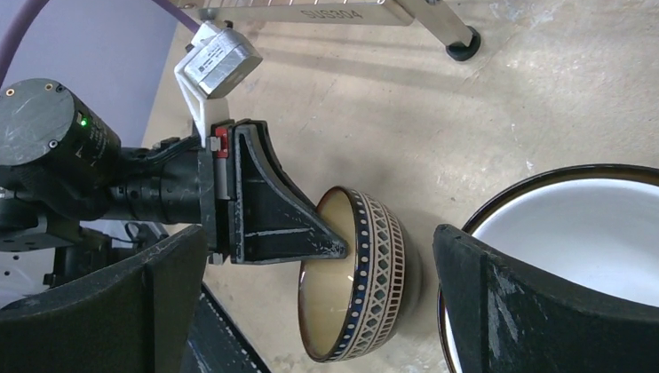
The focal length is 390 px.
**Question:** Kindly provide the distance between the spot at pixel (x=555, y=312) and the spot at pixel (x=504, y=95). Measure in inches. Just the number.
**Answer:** 8.2

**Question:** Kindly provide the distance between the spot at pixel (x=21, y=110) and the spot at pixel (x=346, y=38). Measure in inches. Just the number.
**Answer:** 10.4

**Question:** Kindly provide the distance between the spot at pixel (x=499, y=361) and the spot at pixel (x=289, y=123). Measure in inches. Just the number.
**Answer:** 13.6

